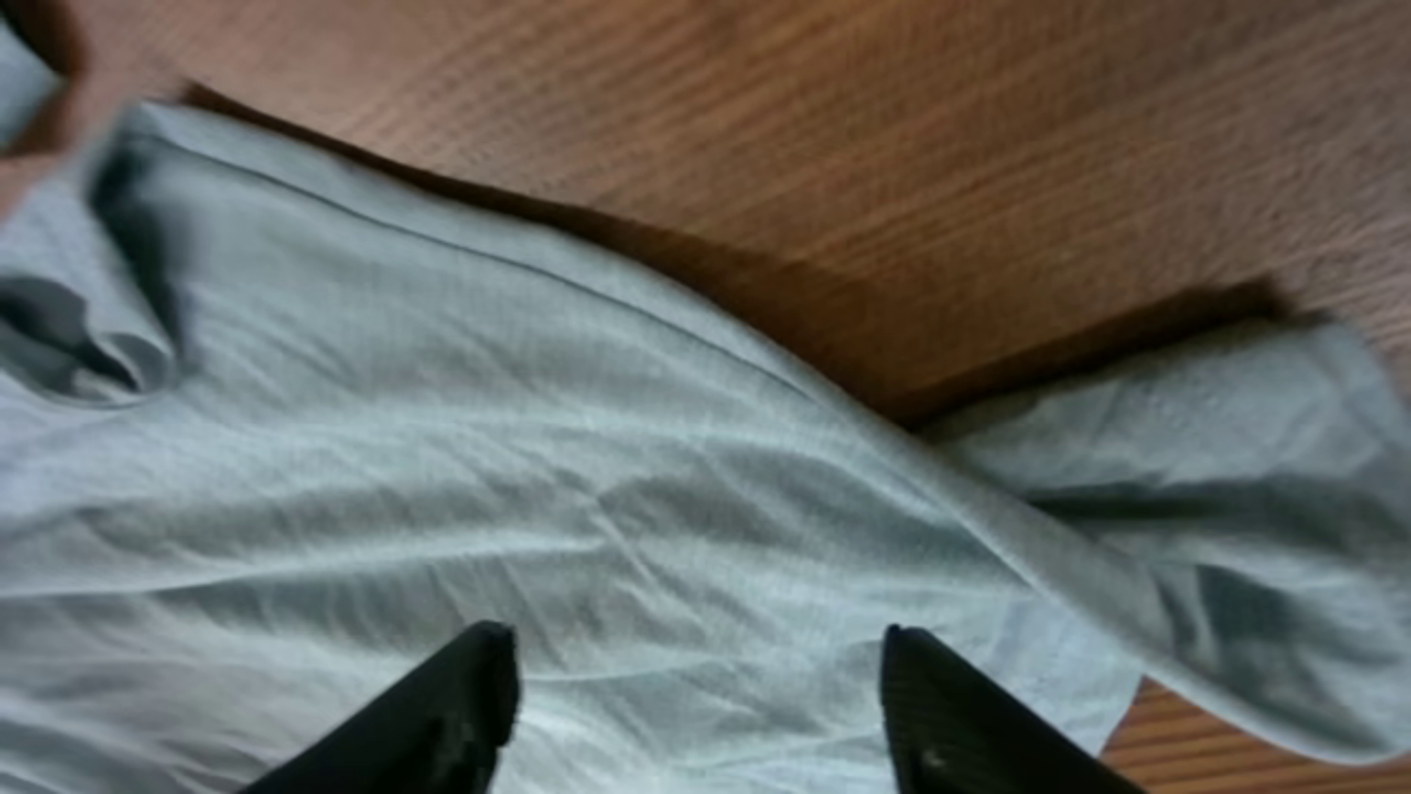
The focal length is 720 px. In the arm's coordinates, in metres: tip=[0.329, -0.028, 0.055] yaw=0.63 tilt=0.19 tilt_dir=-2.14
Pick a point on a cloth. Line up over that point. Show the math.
Cloth: pixel (384, 426)
Where the gripper would land: (751, 430)
Offset right in the picture ≈ -0.088 m
Offset up in the picture ≈ -0.012 m
Picture right, in the arm's axes = (cos(yaw), sin(yaw)) = (cos(0.63), sin(0.63)) = (0.808, 0.589)
Picture up, in the arm's axes = (-sin(yaw), cos(yaw)) = (-0.589, 0.808)
Move = offset right · picture right + offset up · picture up = -0.088 · (0.808, 0.589) + (-0.012) · (-0.589, 0.808) = (-0.064, -0.062) m
Goal = tip + move = (0.329, -0.028) + (-0.064, -0.062) = (0.265, -0.090) m
Length of the move = √((-0.064)² + (-0.062)²) = 0.089 m
Lined up before the move (within 0.02 m)? 0.089 ≥ 0.02, so no
